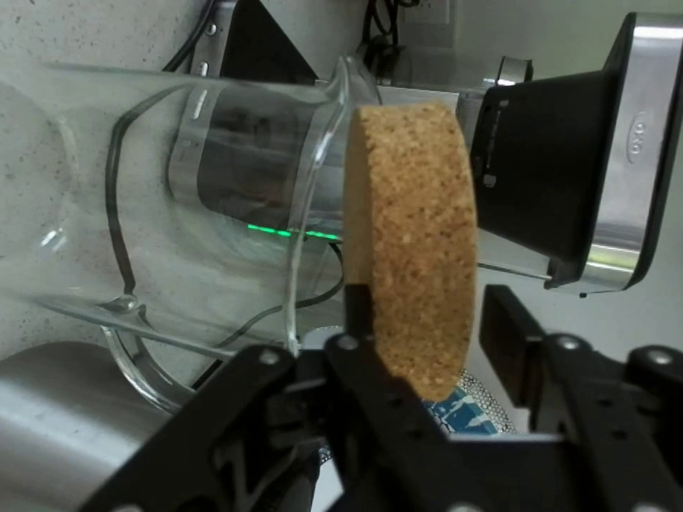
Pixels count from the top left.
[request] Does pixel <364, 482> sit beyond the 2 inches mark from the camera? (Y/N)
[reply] Y.
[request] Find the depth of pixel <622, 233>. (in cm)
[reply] That's 30.8 centimeters.
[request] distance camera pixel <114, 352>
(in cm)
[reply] Maybe 25.2 centimeters.
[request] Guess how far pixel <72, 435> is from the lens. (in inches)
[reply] About 10.4 inches from the camera.
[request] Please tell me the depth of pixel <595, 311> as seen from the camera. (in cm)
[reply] Depth: 74.7 centimeters.
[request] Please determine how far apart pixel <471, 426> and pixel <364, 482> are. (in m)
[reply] I'd say 0.581 meters.
